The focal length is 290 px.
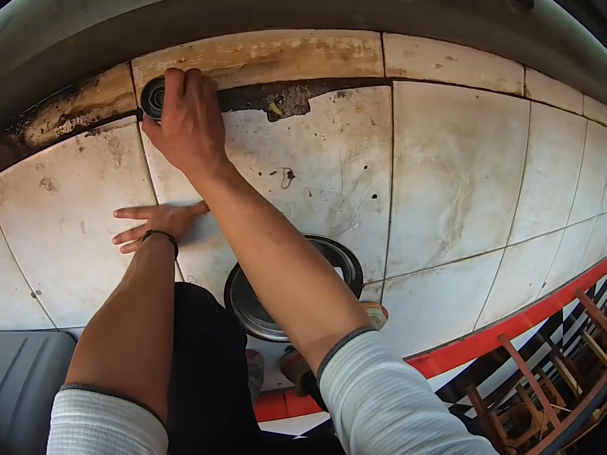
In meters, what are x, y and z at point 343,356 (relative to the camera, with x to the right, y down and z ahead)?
(0.036, 0.112, 0.233)

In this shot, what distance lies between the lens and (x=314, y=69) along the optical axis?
0.40 m

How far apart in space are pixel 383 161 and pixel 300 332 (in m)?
0.33

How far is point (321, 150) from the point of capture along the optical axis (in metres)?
0.45

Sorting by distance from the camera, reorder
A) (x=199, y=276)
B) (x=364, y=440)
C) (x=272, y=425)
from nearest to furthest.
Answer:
(x=364, y=440) → (x=199, y=276) → (x=272, y=425)

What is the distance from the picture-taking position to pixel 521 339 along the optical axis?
1.26m

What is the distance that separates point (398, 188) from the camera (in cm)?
50.8

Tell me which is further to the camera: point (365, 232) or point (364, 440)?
point (365, 232)

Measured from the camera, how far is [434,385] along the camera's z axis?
38.70 inches

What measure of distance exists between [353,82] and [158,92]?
0.29m

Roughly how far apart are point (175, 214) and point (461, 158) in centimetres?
53.1

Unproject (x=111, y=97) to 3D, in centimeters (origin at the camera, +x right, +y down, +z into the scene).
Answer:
(-29.9, -21.2, 34.7)

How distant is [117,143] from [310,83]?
12.45 inches

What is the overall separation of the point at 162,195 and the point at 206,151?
0.17 m

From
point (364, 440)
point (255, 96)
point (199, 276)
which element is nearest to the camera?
point (364, 440)

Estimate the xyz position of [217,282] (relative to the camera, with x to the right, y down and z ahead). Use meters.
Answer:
(-0.161, 0.104, 0.518)

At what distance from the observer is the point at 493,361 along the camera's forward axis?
170.9 centimetres

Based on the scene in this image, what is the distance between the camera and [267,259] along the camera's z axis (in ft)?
0.92

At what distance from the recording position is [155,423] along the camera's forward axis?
146 mm

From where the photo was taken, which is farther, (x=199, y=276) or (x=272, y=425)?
(x=272, y=425)

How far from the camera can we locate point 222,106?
0.39m

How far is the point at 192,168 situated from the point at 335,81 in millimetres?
265
